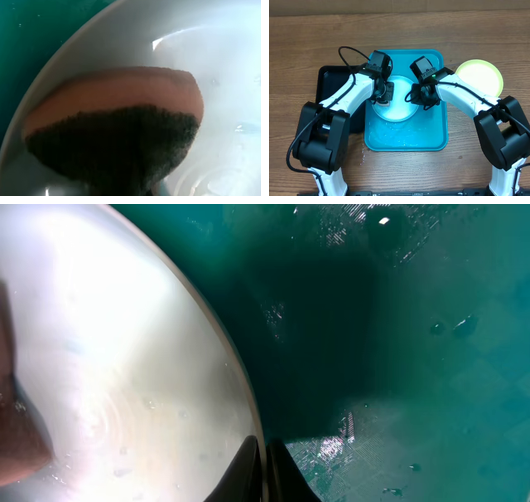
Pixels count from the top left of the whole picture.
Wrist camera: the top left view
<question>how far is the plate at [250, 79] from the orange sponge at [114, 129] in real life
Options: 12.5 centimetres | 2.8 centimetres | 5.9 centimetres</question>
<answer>5.9 centimetres</answer>
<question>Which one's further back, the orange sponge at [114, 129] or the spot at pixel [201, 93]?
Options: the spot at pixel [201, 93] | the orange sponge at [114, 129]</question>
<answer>the spot at pixel [201, 93]</answer>
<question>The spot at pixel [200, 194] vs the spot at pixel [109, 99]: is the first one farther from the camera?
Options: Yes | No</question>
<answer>Yes</answer>
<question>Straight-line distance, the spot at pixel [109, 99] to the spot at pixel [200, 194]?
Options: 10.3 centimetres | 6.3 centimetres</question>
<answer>6.3 centimetres</answer>
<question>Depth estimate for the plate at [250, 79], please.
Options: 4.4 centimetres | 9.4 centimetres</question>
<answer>9.4 centimetres</answer>
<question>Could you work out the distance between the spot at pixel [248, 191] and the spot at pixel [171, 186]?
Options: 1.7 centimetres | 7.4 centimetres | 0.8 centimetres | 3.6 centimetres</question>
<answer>3.6 centimetres</answer>
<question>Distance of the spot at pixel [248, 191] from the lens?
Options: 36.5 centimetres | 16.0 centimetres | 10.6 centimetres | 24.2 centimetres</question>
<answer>10.6 centimetres</answer>
